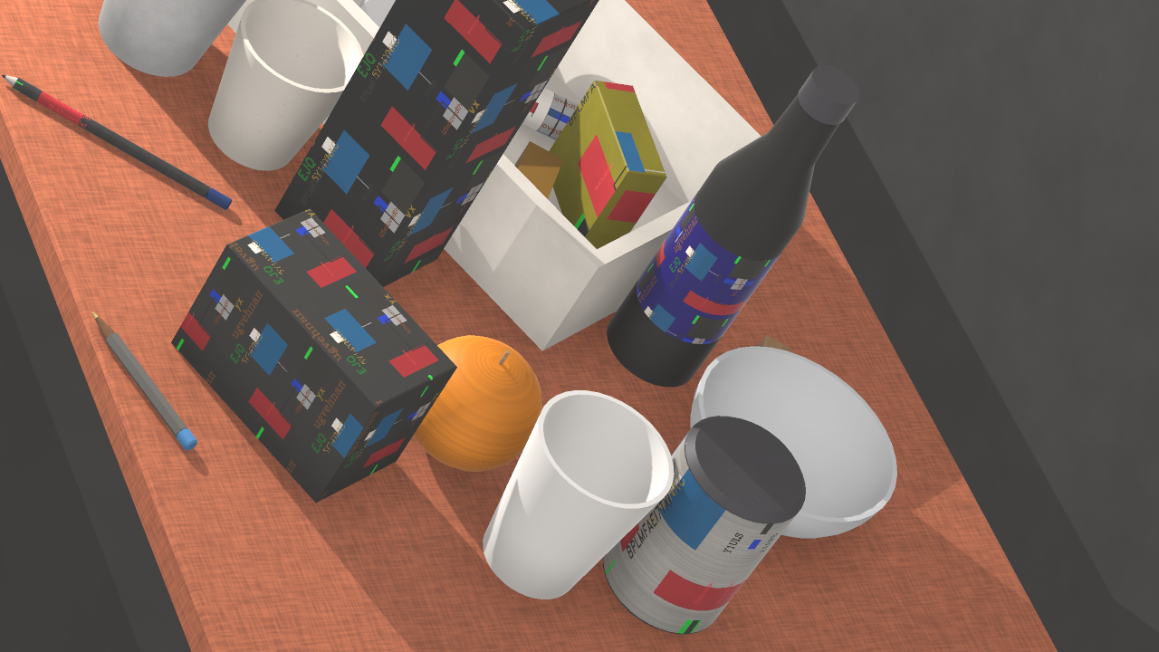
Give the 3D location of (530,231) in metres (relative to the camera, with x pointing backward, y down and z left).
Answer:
(-2.131, -0.055, 0.029)

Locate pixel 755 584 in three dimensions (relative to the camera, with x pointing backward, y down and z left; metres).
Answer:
(-2.105, 0.148, -0.101)

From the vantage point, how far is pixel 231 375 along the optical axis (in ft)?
6.559

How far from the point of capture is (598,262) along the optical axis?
6.929 feet

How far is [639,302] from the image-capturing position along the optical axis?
2.160 meters

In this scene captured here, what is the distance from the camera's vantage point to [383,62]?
2.042 meters

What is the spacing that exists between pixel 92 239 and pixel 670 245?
33.6 cm

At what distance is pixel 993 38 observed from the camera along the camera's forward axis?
98.28 inches

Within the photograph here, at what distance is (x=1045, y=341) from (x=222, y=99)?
0.628 m

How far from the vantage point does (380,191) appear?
6.810ft

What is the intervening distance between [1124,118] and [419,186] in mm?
559

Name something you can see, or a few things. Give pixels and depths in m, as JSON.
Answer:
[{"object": "box", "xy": [312, 354], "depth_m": 1.955}, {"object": "bottle", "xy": [728, 239], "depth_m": 2.101}]

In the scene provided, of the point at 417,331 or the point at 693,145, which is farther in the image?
the point at 693,145

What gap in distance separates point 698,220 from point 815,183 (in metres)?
0.557

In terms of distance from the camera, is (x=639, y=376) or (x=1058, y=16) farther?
(x=1058, y=16)

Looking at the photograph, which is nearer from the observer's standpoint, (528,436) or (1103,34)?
(528,436)

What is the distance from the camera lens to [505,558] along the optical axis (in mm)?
2004

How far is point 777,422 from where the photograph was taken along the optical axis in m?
2.188
